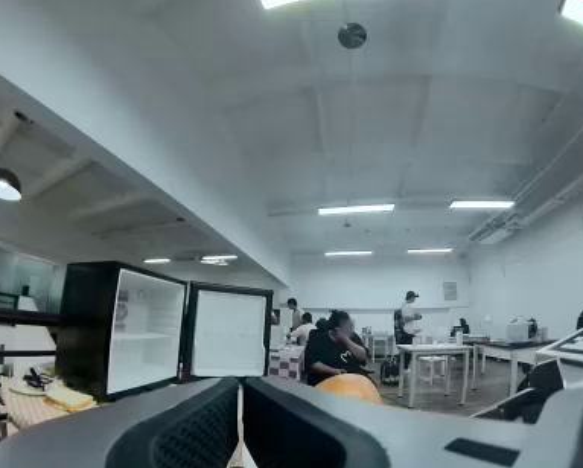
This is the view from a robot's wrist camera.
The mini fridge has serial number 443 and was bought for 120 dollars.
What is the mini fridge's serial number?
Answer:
Serial number 443
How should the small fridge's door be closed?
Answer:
Push the door gently by its outer edge until it seals, keeping the gripper clear of the hinge.
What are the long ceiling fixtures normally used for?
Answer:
They are used to light up the room.
How far away from the viewer does the point at (274, 124) sit? [m]
Answer:
approx. 3.22 metres
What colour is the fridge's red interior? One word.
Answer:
White
Verify: the point at (286, 249) has smaller depth from the camera than the fridge at (124, 323).
Answer:
no
